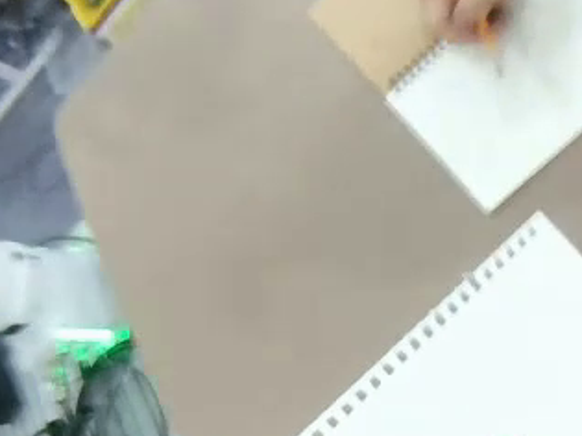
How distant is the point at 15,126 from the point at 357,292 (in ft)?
7.455

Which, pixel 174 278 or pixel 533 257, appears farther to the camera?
pixel 174 278

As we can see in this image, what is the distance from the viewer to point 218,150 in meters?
0.660

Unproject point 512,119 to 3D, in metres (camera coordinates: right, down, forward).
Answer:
(0.170, -0.079, 0.499)

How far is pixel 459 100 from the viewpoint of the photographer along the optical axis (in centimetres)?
52.8

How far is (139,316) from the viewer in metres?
0.672

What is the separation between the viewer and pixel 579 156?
46.4 cm

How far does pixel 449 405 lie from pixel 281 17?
0.485 m

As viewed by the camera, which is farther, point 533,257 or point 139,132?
point 139,132

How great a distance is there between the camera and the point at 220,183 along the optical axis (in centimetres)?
64.8

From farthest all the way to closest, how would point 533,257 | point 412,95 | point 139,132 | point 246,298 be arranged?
point 139,132
point 246,298
point 412,95
point 533,257

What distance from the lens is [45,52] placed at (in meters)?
2.338

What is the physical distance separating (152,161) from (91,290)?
0.234 meters

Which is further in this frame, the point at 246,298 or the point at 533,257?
the point at 246,298

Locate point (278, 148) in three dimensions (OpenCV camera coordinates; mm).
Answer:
(-12, -64, 619)

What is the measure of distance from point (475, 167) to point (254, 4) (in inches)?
12.34

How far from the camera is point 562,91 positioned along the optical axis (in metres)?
0.481

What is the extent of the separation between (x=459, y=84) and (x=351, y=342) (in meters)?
0.229

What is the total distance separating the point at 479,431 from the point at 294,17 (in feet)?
1.591

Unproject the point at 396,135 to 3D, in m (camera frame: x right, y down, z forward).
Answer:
(0.087, -0.069, 0.553)

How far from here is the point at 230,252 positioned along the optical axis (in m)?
0.623

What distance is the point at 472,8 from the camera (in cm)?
48.2

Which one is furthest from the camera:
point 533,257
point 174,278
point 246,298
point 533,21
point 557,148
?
point 174,278
